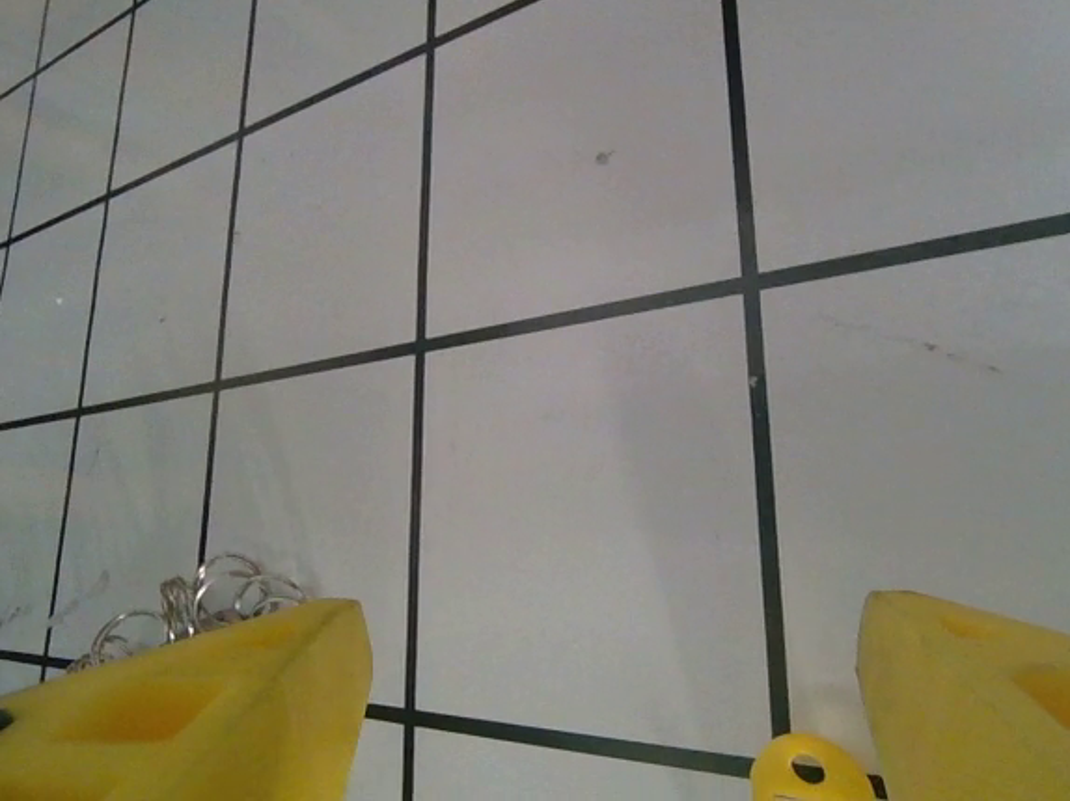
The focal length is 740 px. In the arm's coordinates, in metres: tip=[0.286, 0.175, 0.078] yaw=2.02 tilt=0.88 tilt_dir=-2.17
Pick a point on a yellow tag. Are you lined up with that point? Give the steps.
Yellow tag: pixel (806, 772)
Where the gripper would land if lowered vertically: (785, 604)
Error right in the image ≈ 0.004 m
Error up in the image ≈ -0.029 m
Image right, in the arm's axes = (cos(yaw), sin(yaw)) = (cos(2.02), sin(2.02)) = (-0.434, 0.901)
Image up, in the arm's axes = (-sin(yaw), cos(yaw)) = (-0.901, -0.434)
Move = error right × image right + error up × image up = 0.004 × (-0.434, 0.901) + (-0.029) × (-0.901, -0.434) = (0.024, 0.016) m
Goal = tip + move = (0.286, 0.175) + (0.024, 0.016) = (0.310, 0.191) m
Distance to move = √(0.024² + 0.016²) = 0.029 m
Lined up (within 0.02 m)? 0.029 ≥ 0.02, so no
